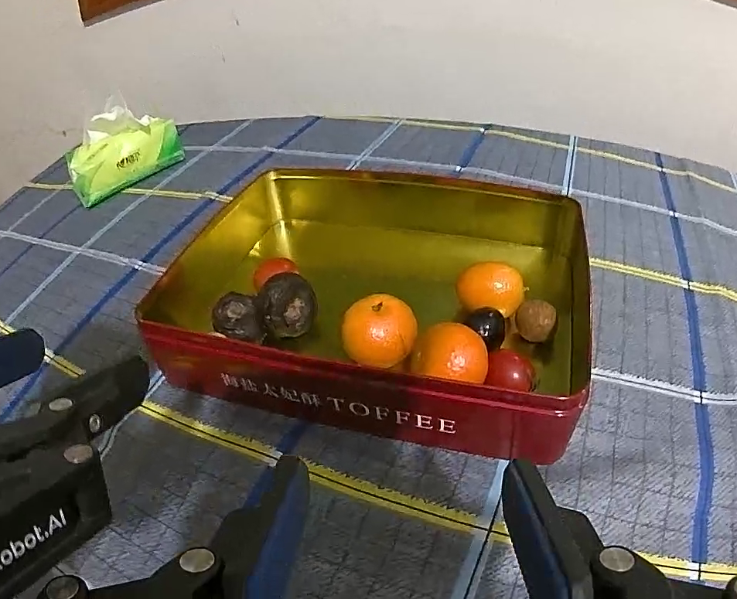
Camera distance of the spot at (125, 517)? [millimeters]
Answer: 199 mm.
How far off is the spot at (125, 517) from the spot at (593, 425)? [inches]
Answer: 9.6 in.
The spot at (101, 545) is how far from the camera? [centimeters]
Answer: 18.7 cm.
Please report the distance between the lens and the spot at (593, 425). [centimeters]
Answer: 21.7 cm.
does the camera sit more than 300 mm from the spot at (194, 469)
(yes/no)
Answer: No.
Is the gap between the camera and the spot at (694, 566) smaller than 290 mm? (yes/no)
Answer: Yes.
